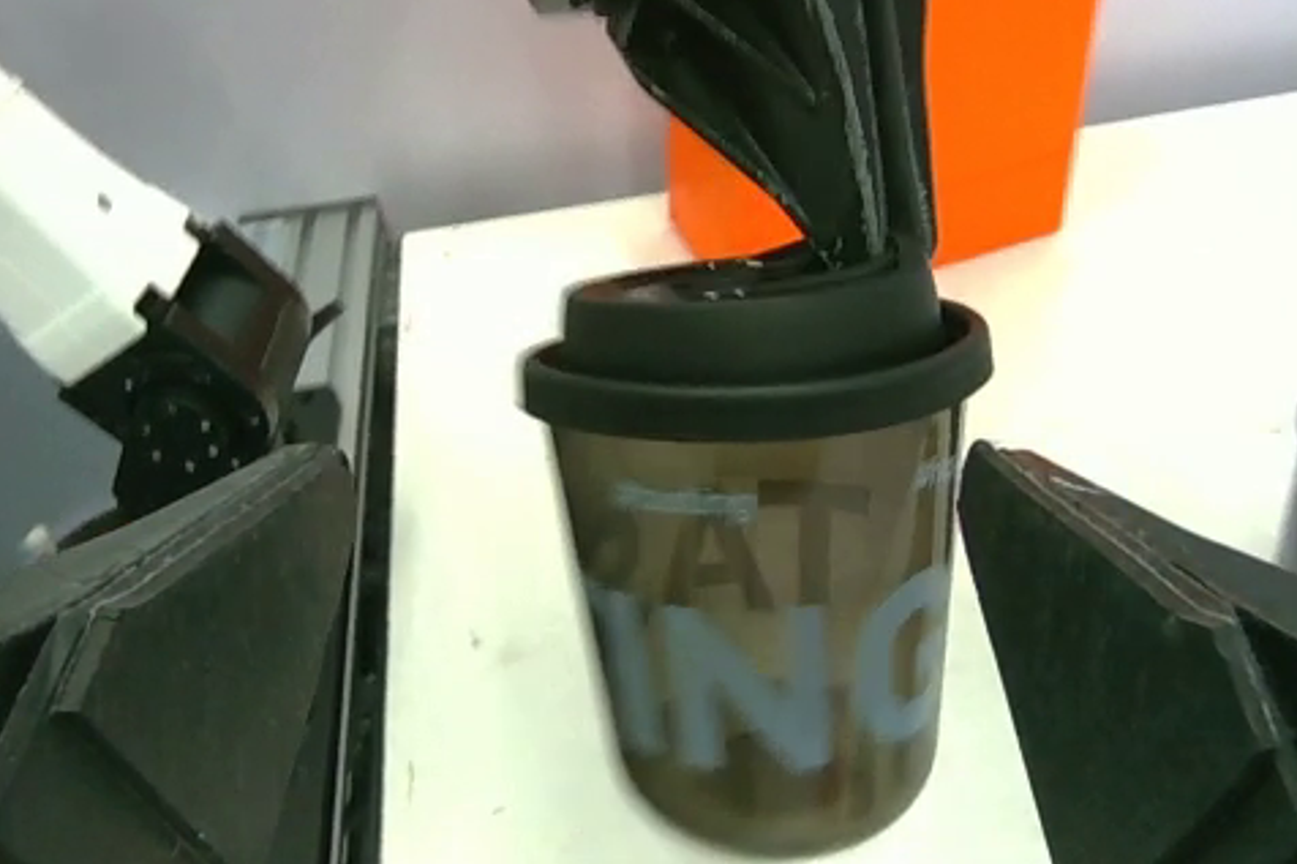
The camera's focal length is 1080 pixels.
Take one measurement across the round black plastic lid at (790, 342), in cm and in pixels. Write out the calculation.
Actual size ≈ 8.5 cm
Edge pixels: (523, 365), (985, 327)
Size in pixels = √((985 − 523)² + (365 − 327)²) = 464 px
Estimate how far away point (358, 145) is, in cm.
70.3
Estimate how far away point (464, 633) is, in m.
0.447
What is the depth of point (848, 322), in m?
0.178
